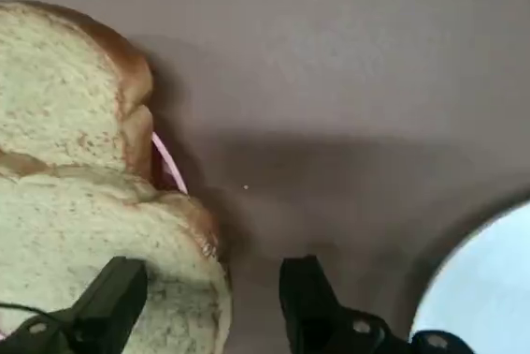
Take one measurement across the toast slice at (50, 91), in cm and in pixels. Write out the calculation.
True span ~ 7.4 cm
Opposite edges: (42, 160), (62, 7)
Span in the image = sqrt((62 - 42)**2 + (160 - 7)**2) = 154 px
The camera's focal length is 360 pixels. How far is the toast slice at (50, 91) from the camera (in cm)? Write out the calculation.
Depth = focal length * true span / span in the image = 360 * 7.4 / 154 = 17.3 cm
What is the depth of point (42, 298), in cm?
18.6
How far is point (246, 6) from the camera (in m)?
0.187
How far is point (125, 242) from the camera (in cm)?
16.3
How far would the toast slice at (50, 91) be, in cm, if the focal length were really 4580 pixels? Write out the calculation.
Depth = focal length * true span / span in the image = 4580 * 7.4 / 154 = 220.1 cm
